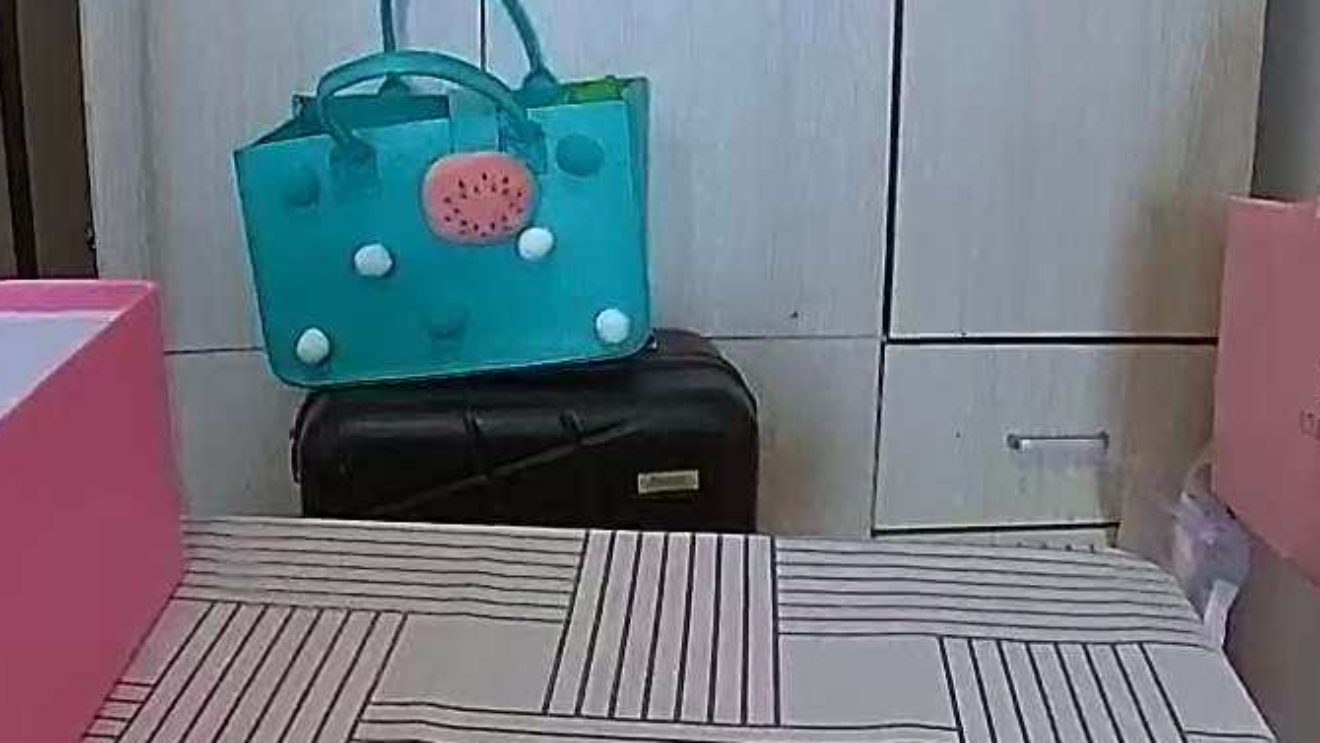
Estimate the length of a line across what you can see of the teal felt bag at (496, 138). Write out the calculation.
Actual span ≈ 30.4 cm
Opposite edges: (236, 163), (647, 125)
Span in the image = √((647 − 236)² + (163 − 125)²) = 413 px
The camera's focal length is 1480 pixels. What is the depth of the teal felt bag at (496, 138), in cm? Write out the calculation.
Distance = focal length × actual span / span in the image = 1480 × 30.4 / 413 = 108.9 cm
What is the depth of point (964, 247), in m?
1.288
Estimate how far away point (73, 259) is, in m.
1.252
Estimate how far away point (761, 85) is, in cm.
121.4
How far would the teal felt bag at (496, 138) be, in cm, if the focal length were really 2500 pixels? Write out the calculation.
Distance = focal length × actual span / span in the image = 2500 × 30.4 / 413 = 184.0 cm
